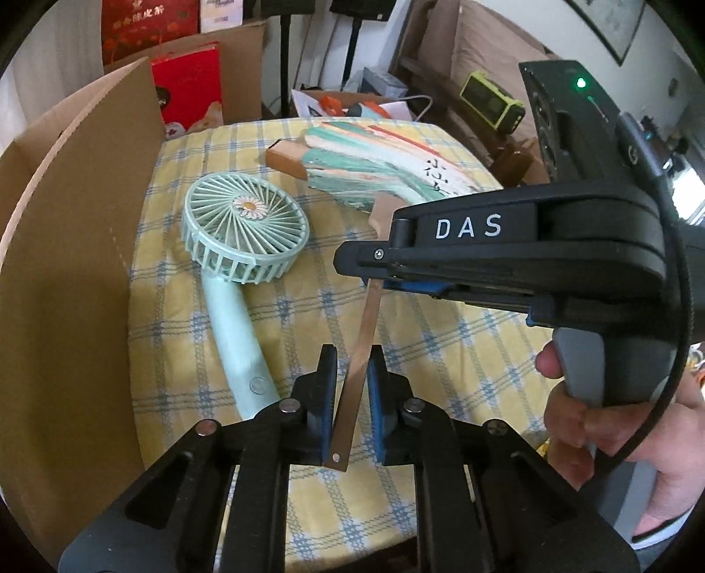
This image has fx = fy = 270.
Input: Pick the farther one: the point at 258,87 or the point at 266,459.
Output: The farther one is the point at 258,87.
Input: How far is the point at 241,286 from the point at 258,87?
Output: Approximately 58.0 centimetres.
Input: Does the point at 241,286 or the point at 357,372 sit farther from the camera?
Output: Looks like the point at 241,286.
